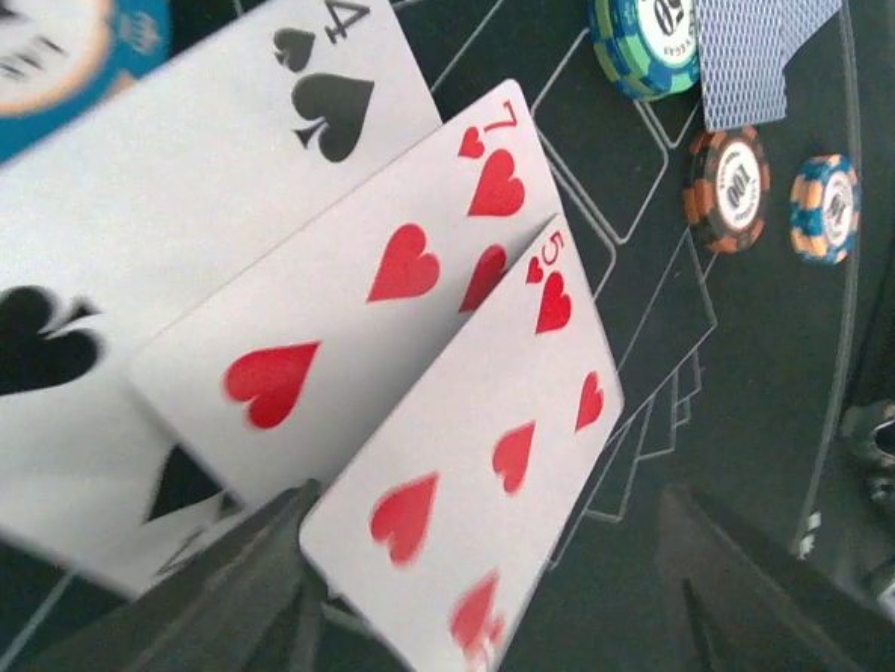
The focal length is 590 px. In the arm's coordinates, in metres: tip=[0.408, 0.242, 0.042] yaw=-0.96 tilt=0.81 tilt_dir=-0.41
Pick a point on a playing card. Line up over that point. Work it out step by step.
Playing card: pixel (438, 527)
Spot straight below the gripper: (446, 495)
Error right in the image ≈ -0.003 m
Error up in the image ≈ -0.005 m
Image right, in the arm's axes = (cos(yaw), sin(yaw)) = (cos(-0.96), sin(-0.96)) = (0.574, -0.819)
Image up, in the arm's axes = (-sin(yaw), cos(yaw)) = (0.819, 0.574)
Move = error right × image right + error up × image up = -0.003 × (0.574, -0.819) + (-0.005) × (0.819, 0.574) = (-0.006, 0.000) m
Goal = tip + move = (0.408, 0.242) + (-0.006, 0.000) = (0.402, 0.242) m
Length of the move = √((-0.006)² + 0.000²) = 0.006 m
Lined up to begin with (within 0.02 m)? 0.006 < 0.02, so yes
